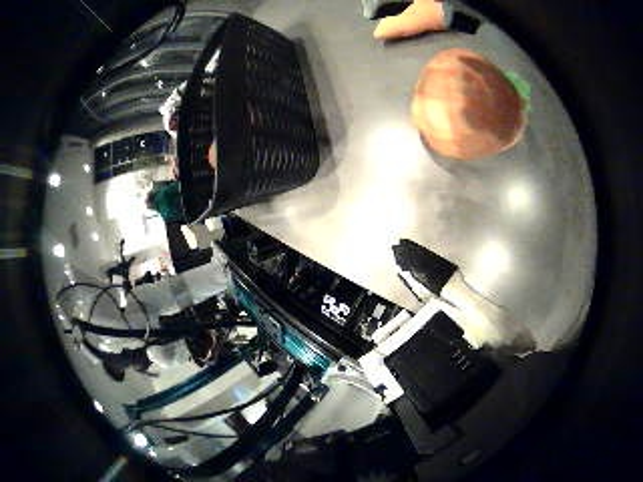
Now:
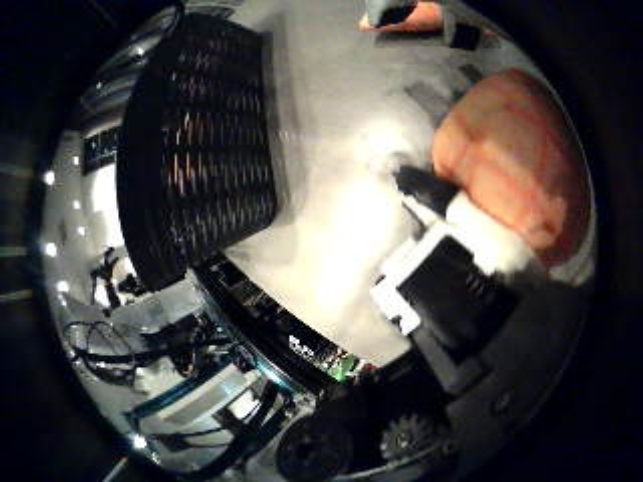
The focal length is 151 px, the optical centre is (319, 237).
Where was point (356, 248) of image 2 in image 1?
[389, 177]
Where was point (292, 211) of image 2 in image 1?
[334, 162]
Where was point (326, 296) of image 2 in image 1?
[365, 232]
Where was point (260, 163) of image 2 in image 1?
[308, 127]
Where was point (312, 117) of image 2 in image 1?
[347, 95]
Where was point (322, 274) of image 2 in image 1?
[361, 209]
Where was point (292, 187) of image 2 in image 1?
[333, 143]
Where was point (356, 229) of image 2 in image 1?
[388, 163]
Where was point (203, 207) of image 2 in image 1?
[275, 140]
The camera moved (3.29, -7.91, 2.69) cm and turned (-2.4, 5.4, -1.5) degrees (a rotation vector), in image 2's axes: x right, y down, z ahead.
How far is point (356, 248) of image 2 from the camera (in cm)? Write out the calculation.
Same point in image 1: (389, 177)
Lens distortion: too large to triangulate
Estimated depth ≈ 12.6 cm
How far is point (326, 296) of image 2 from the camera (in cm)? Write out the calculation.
Same point in image 1: (365, 232)
Lens distortion: small
With the camera's turn undone = (365, 232) rotated by (2.4, -5.4, 1.5) degrees = (350, 227)
Shift in y = 227 - 296 = -69 px
Pixels from centre = 227 - 237 = -10 px
Depth = (focal length × move down - pixels from centre × move ahead) / shift = (151 × (-7.91) - (-10) × 2.69) / (-69) = (-1194.41 - (-26.9)) / (-69) = -1167.51 / (-69) = 16.9 cm
